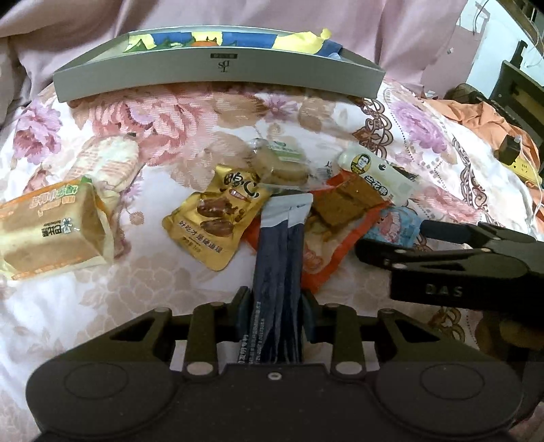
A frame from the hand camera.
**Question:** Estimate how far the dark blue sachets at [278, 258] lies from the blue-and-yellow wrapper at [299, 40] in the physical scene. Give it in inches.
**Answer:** 16.2 inches

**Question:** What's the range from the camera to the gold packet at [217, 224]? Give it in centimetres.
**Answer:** 19.8 centimetres

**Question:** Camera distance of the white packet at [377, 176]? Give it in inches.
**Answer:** 9.5 inches

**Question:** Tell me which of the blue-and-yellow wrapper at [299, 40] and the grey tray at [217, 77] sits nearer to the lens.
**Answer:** the grey tray

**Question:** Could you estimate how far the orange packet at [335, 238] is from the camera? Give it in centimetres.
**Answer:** 20.7 centimetres

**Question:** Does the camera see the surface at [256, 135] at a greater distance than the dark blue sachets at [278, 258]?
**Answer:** yes

